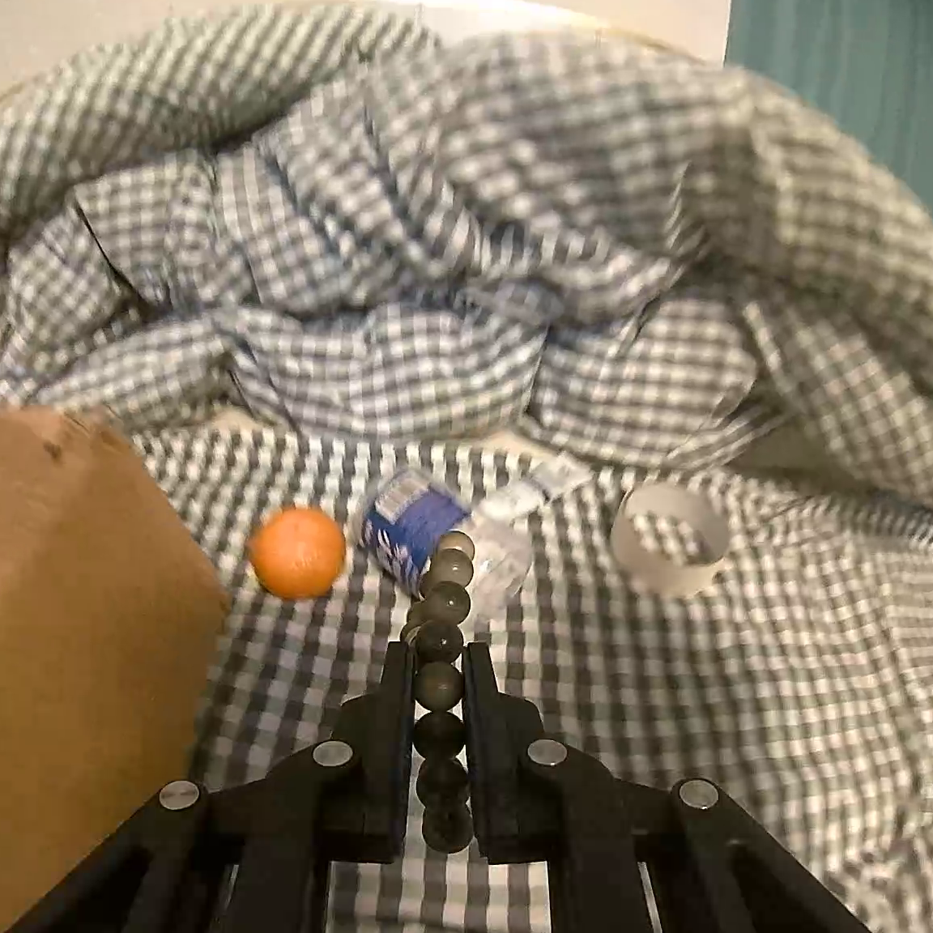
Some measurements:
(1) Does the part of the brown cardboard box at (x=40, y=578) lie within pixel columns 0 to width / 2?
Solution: yes
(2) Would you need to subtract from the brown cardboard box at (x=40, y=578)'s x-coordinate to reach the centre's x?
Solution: no
